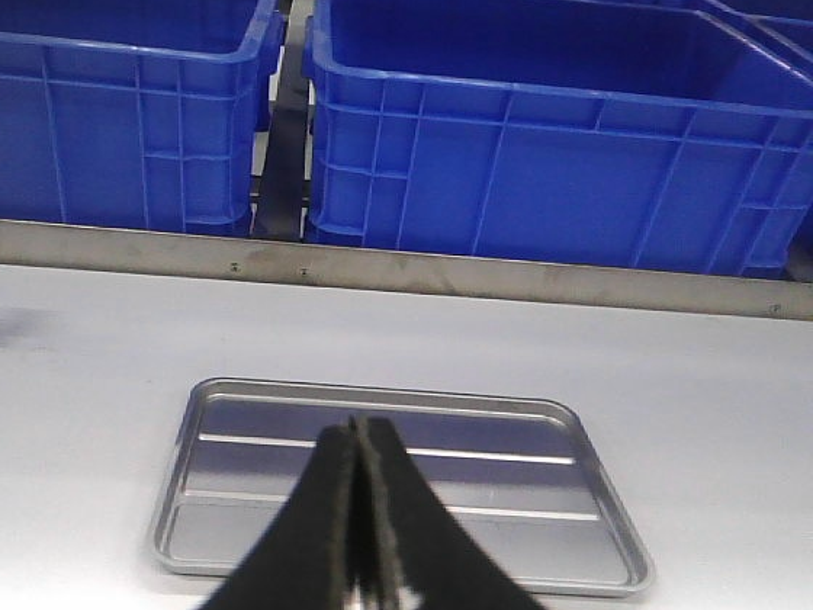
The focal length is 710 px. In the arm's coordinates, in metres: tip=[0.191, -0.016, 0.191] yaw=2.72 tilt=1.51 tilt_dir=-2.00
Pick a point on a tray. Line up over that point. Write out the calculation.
Tray: pixel (246, 525)
Spot straight below the gripper: below the image
Gap right in the image ≈ -0.041 m
Gap up in the image ≈ 0.177 m
Image right, in the arm's axes = (cos(yaw), sin(yaw)) = (cos(2.72), sin(2.72)) = (-0.912, 0.409)
Image up, in the arm's axes = (-sin(yaw), cos(yaw)) = (-0.409, -0.912)
Move = gap right × image right + gap up × image up = -0.041 × (-0.912, 0.409) + 0.177 × (-0.409, -0.912) = (-0.035, -0.178) m
Target = tip + move = (0.191, -0.016) + (-0.035, -0.178) = (0.156, -0.194) m
Length of the move = √((-0.035)² + (-0.178)²) = 0.181 m
Lined up already (within 0.02 m)? 0.181 ≥ 0.02, so no
